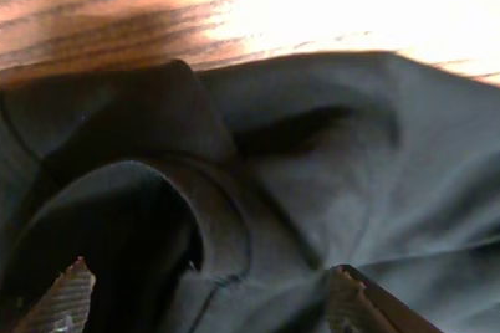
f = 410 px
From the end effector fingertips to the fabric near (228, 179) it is 42 mm.
